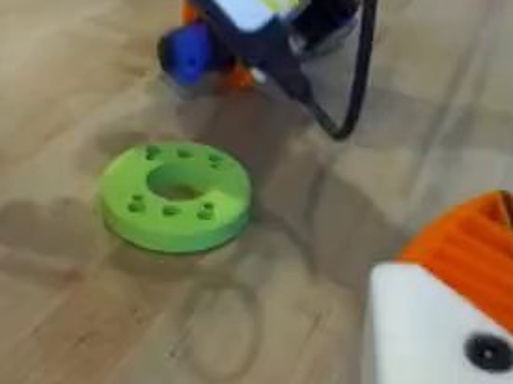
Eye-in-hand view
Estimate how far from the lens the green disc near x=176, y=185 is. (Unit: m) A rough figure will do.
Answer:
about 0.43 metres
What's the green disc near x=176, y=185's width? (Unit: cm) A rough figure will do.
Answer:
about 8 centimetres
